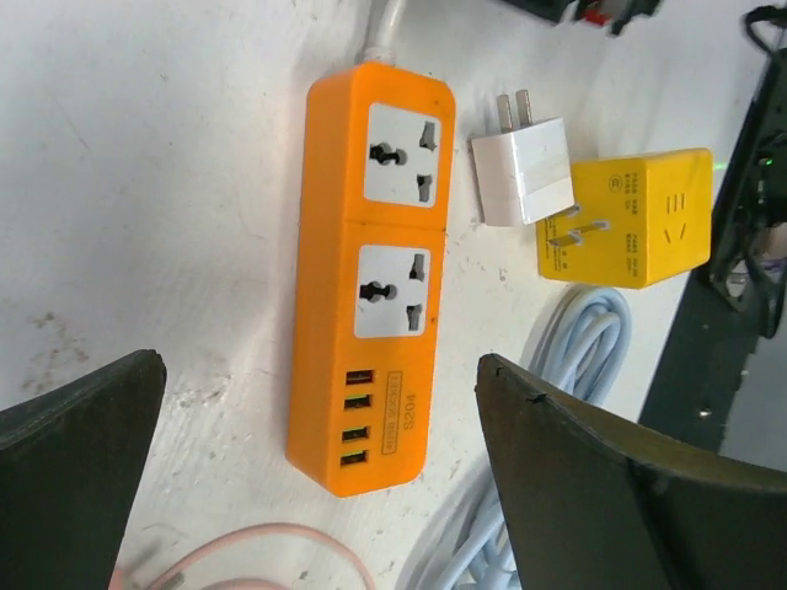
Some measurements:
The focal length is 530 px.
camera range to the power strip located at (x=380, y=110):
18.3 cm
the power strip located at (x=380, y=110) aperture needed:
5.5 cm
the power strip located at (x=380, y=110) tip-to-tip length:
15.5 cm
